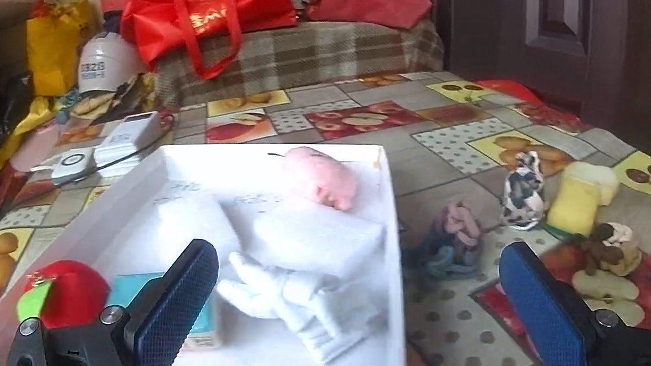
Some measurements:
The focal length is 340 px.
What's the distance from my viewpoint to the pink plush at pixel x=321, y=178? 271 millimeters
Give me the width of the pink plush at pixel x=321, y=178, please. 39 millimeters
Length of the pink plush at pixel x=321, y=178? 66 millimeters
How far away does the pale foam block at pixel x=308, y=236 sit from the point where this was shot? 230 millimeters
